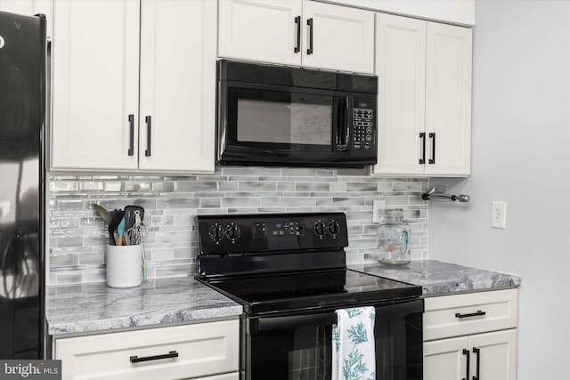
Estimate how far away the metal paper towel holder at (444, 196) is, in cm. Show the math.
Endpoints: (421, 194), (470, 197)
True span ≈ 25.7 cm
Apparent span = √((470 − 421)² + (197 − 194)²) = 49 px
Focal length ≈ 560 px
Depth = focal length × true span ÷ apparent span = 560 × 25.7 ÷ 49 = 293.7 cm
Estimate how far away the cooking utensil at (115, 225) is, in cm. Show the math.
Endpoints: (119, 209), (111, 245)
True span ≈ 14.3 cm
Apparent span = √((119 − 111)² + (245 − 209)²) = 37 px
Depth = focal length × true span ÷ apparent span = 560 × 14.3 ÷ 37 = 216.4 cm
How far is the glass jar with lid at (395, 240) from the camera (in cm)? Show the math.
Endpoints: (394, 208), (393, 266)
True span ≈ 28.6 cm
Apparent span = √((394 − 393)² + (266 − 208)²) = 58 px
Depth = focal length × true span ÷ apparent span = 560 × 28.6 ÷ 58 = 276.1 cm
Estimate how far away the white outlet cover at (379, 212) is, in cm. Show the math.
Endpoints: (379, 199), (378, 223)
True span ≈ 12.1 cm
Apparent span = √((379 − 378)² + (223 − 199)²) = 24 px
Depth = focal length × true span ÷ apparent span = 560 × 12.1 ÷ 24 = 282.3 cm
